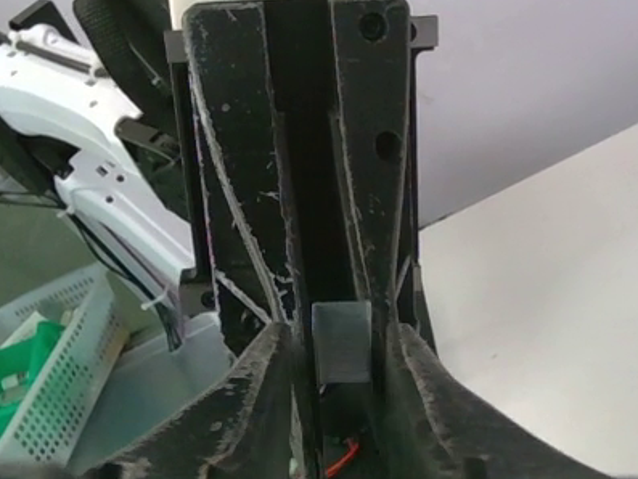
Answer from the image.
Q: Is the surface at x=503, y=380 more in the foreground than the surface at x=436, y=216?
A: Yes.
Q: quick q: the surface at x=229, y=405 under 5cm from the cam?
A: No.
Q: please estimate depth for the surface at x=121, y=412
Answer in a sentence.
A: Seen from the camera, the surface at x=121, y=412 lies at a depth of 84.7cm.
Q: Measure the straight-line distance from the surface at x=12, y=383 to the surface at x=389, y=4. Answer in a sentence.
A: The Euclidean distance from the surface at x=12, y=383 to the surface at x=389, y=4 measures 86.6cm.
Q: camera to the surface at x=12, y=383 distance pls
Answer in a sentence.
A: Judging by eye, the surface at x=12, y=383 is 90.2cm from the camera.
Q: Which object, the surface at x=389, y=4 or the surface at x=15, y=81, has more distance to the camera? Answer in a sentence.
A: Comparing the surface at x=15, y=81 and the surface at x=389, y=4, the more distant object is the surface at x=15, y=81.
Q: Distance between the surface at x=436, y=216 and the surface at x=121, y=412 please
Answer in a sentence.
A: From the surface at x=436, y=216 to the surface at x=121, y=412 it is 45.6cm.
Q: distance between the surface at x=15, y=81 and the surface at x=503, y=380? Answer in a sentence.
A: The vector from the surface at x=15, y=81 to the surface at x=503, y=380 has a length of 42.7cm.
